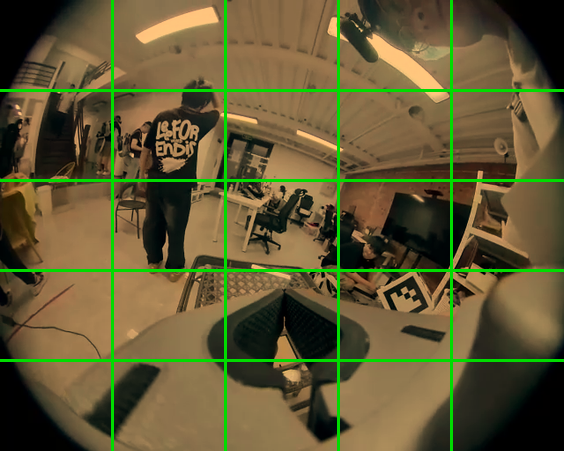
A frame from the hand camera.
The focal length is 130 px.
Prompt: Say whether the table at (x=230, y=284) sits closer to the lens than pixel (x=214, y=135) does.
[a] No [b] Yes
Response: b

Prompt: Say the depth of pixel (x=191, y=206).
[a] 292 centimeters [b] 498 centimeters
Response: a

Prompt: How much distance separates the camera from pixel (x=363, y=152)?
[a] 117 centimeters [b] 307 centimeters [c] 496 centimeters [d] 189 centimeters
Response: b

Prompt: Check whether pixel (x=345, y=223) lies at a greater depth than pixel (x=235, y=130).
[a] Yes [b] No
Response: b

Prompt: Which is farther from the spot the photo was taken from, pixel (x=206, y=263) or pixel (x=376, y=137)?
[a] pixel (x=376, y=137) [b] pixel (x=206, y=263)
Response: a

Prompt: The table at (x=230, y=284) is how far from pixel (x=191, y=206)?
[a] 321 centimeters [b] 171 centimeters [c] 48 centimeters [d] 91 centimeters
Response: a

